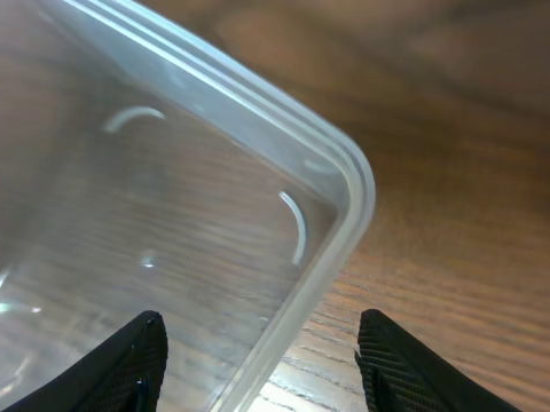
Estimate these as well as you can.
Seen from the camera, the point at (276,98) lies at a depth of 21 centimetres.
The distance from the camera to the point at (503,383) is 17 centimetres.
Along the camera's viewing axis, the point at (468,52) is 19 centimetres out.
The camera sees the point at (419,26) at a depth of 20 centimetres.
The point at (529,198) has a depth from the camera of 18 centimetres.
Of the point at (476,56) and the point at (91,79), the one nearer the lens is the point at (476,56).
